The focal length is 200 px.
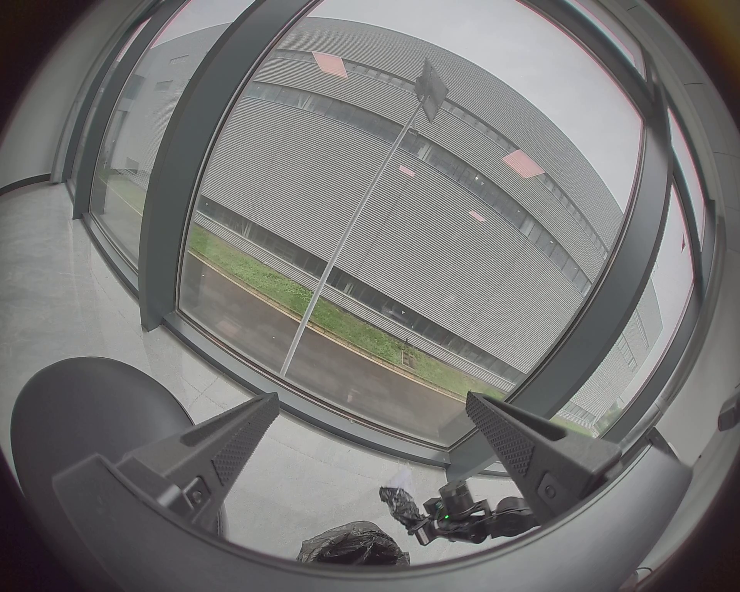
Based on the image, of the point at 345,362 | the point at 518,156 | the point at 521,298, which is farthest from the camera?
the point at 345,362

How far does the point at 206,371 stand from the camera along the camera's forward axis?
0.599 meters

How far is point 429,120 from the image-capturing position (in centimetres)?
40.2

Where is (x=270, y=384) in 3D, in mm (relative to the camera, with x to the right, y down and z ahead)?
(-381, 333, 677)

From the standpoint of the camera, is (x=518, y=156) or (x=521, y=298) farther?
(x=521, y=298)

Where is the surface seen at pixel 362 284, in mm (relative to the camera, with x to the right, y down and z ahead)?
(-22, -37, 564)

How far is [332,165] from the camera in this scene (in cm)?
46.3

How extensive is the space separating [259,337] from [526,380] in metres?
0.999

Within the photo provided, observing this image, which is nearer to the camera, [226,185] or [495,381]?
[226,185]

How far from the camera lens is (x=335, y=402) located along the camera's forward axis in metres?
0.733

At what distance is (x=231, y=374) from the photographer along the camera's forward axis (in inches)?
24.71

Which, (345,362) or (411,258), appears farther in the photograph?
(345,362)

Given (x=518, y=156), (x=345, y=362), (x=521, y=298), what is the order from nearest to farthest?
(x=518, y=156) → (x=521, y=298) → (x=345, y=362)

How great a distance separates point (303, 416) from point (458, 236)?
0.789 metres

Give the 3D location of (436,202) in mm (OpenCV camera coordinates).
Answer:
(170, -244, 473)

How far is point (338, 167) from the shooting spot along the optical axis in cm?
46.4

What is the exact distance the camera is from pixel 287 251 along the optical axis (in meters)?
0.551

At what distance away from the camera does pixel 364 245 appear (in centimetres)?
52.8

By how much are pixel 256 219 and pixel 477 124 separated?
0.677m

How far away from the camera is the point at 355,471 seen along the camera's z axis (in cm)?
57.1

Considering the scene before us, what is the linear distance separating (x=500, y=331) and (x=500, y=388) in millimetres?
260

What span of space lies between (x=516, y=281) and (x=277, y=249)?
71.7cm

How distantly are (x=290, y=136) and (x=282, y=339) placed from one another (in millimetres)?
639
